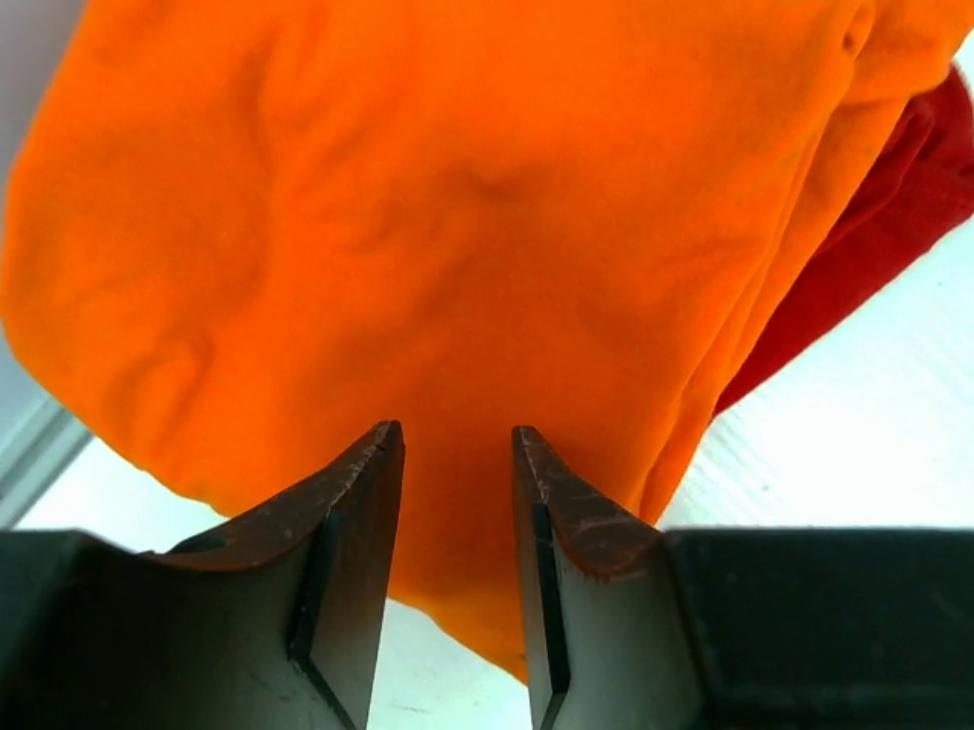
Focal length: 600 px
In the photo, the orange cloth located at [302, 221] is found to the left of the gripper.
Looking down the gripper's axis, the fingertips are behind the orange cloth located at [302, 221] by 57 millimeters.
